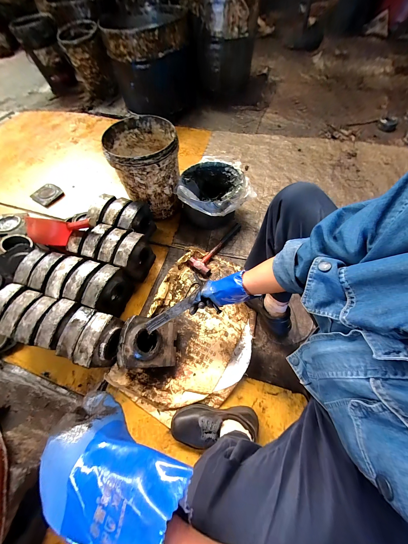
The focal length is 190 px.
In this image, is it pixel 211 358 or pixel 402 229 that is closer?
pixel 402 229

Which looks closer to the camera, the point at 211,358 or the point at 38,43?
the point at 211,358

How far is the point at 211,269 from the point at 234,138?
0.834 metres

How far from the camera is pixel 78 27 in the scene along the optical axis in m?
1.258

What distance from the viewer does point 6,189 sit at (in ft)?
3.493

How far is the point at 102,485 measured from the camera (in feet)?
0.548

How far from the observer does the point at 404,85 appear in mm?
1094

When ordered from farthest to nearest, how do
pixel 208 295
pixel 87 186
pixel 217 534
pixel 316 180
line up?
1. pixel 87 186
2. pixel 316 180
3. pixel 208 295
4. pixel 217 534

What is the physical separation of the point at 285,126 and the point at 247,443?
56.24 inches

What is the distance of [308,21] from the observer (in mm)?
1057

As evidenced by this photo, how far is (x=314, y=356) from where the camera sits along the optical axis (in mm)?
274

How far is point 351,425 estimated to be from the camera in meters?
0.214

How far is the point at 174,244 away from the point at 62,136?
1195 millimetres

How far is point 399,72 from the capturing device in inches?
43.74

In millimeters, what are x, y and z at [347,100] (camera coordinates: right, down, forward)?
(836, -1003, 1091)

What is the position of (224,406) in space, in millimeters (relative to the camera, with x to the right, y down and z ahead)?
(66, 441, 610)

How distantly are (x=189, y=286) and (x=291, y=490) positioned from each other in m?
0.638

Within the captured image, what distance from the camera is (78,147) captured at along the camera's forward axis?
1.204 meters

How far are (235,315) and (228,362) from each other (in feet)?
0.565

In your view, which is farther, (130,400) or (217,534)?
(130,400)

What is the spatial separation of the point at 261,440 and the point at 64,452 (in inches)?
23.83

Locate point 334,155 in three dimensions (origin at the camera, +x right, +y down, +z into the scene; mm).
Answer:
(699, -626, 1001)

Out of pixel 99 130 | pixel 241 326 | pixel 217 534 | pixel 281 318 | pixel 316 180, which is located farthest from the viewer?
pixel 99 130
